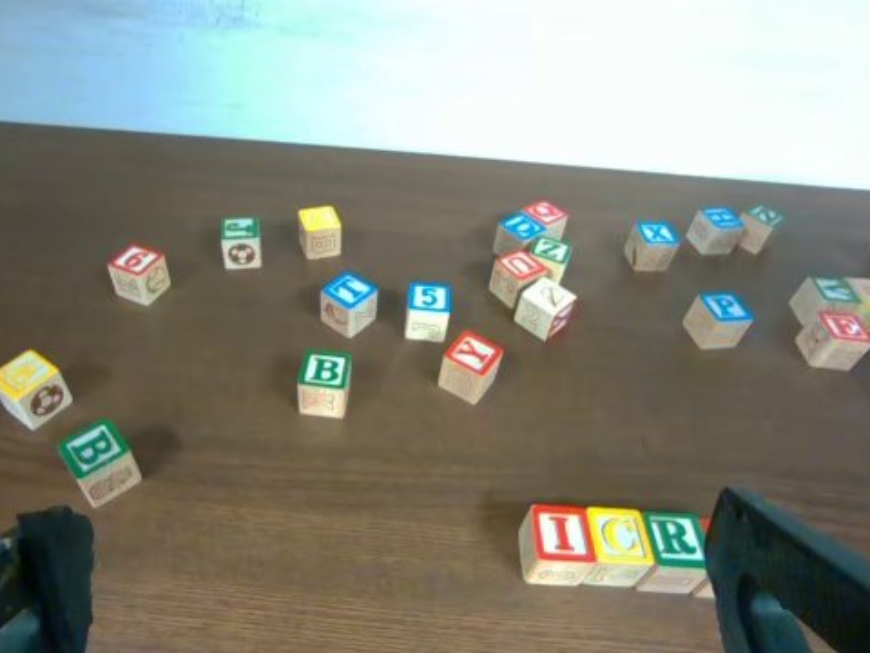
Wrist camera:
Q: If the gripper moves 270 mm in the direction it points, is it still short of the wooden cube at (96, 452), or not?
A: No.
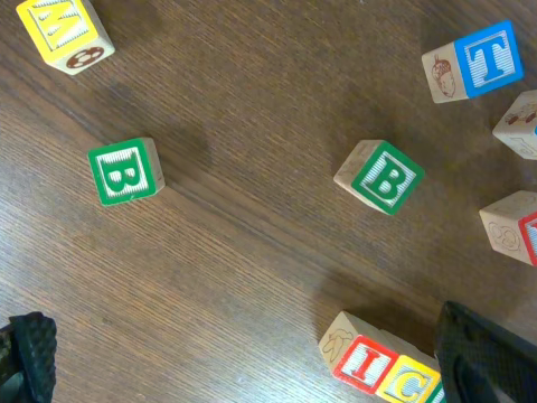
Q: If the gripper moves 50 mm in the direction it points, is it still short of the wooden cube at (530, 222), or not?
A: Yes.
